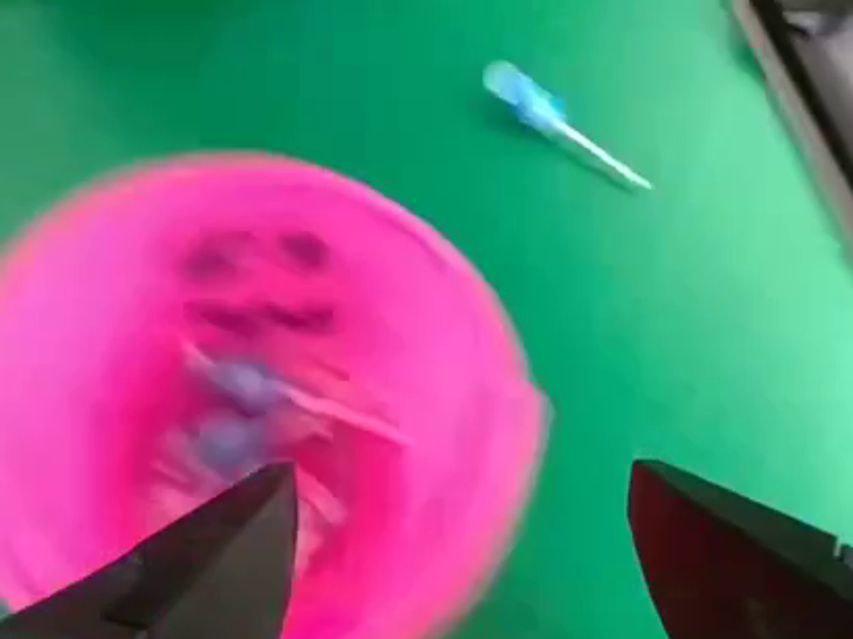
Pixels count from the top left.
**Question:** The pink bucket @ (223,394) — how far ahead of the fingertips along the approach axis? (Unit: inches)
**Answer:** Approx. 5.9 inches

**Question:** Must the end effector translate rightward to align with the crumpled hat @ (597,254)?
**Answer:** Not in this picture

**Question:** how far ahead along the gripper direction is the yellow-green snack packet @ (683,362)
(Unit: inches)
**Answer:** Not found

